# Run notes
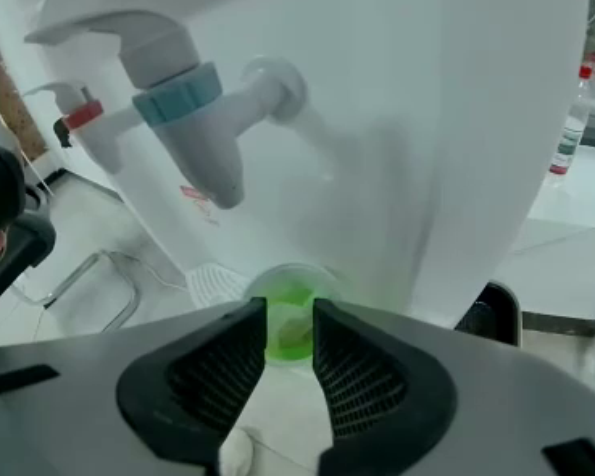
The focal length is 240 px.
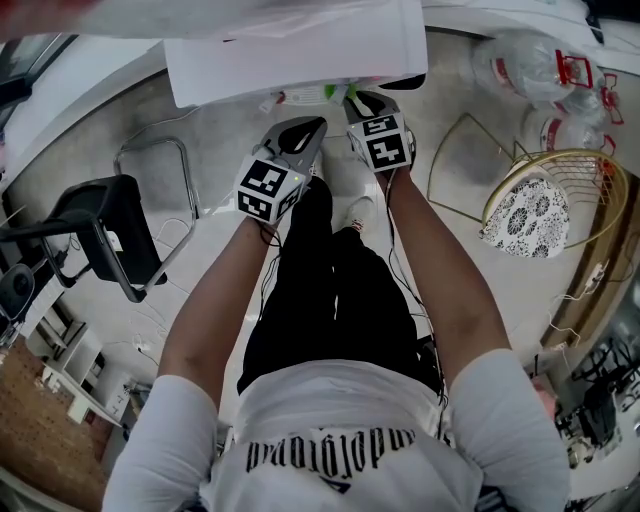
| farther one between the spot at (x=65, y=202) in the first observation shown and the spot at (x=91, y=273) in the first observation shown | spot at (x=65, y=202) in the first observation shown |
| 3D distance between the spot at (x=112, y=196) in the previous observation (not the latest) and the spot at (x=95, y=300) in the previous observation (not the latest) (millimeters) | 840 |
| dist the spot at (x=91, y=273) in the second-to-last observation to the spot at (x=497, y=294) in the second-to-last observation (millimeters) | 1473 |
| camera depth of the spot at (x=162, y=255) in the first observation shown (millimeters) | 950 |
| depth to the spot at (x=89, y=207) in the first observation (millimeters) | 1333 |
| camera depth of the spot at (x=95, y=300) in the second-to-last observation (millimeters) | 849 |
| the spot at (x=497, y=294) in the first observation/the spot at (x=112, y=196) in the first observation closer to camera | spot at (x=497, y=294) in the first observation |
